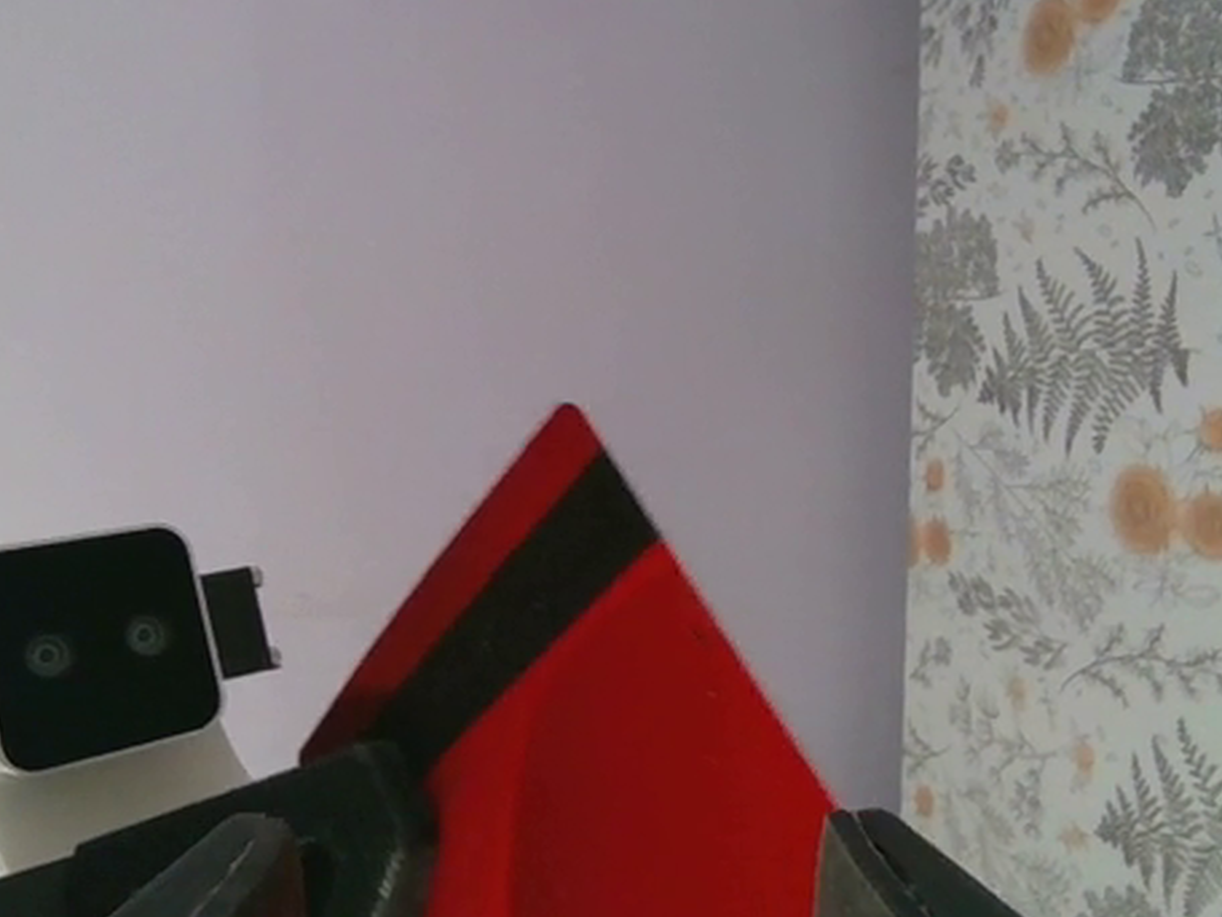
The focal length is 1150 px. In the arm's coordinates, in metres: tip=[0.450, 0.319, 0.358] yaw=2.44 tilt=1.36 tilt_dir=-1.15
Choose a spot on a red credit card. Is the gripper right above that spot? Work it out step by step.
Red credit card: pixel (550, 682)
Going straight down, the gripper lands at: (812, 847)
Offset right in the picture ≈ -0.026 m
Offset up in the picture ≈ 0.009 m
Picture right, in the arm's axes = (cos(yaw), sin(yaw)) = (cos(2.44), sin(2.44)) = (-0.764, 0.645)
Picture up, in the arm's axes = (-sin(yaw), cos(yaw)) = (-0.645, -0.764)
Move = offset right × picture right + offset up × picture up = -0.026 × (-0.764, 0.645) + 0.009 × (-0.645, -0.764) = (0.014, -0.024) m
Goal = tip + move = (0.450, 0.319) + (0.014, -0.024) = (0.464, 0.295) m
Distance to move = √(0.014² + (-0.024)²) = 0.028 m
Lined up (within 0.02 m)? 0.028 ≥ 0.02, so no
